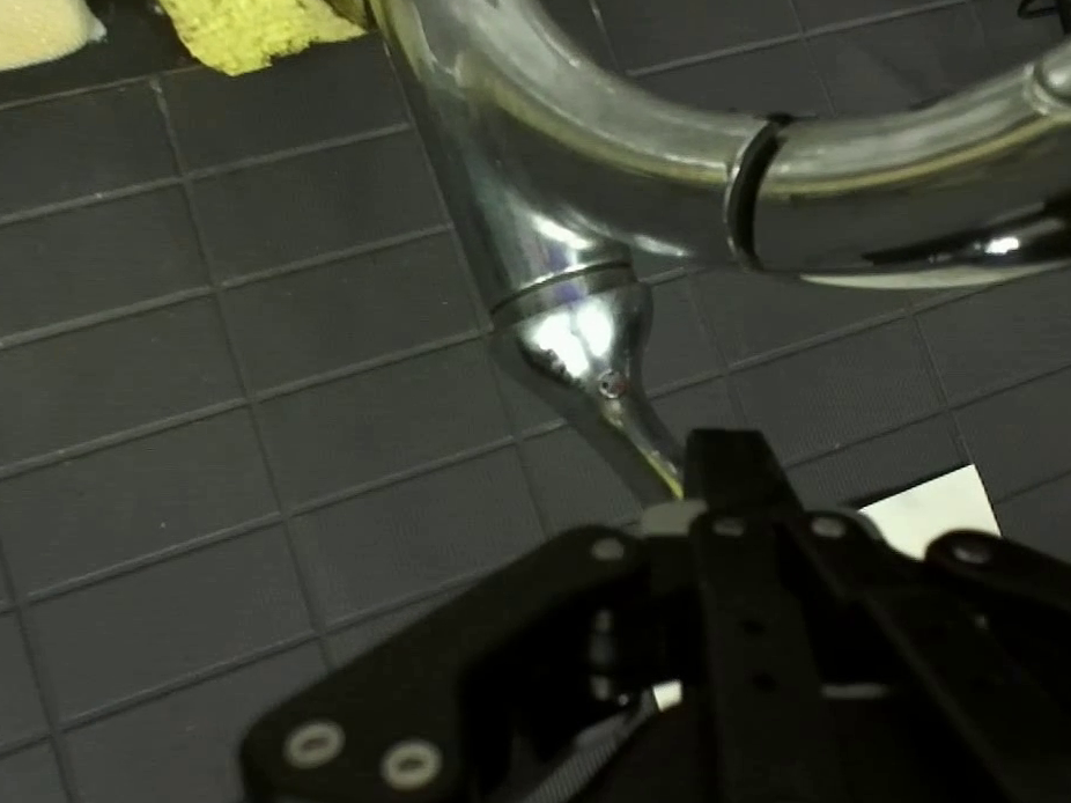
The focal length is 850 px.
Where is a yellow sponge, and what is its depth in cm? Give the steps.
Position in the image: (245, 22)
Edges: (175, 27), (361, 27)
Apparent size = 361 - 175 = 186 px
Actual size ≈ 6.4 cm
Depth = focal length × actual size / apparent size = 850 × 6.4 / 186 = 29.2 cm
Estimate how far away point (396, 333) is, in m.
0.35
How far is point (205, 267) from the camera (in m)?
0.34
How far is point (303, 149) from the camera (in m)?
0.35
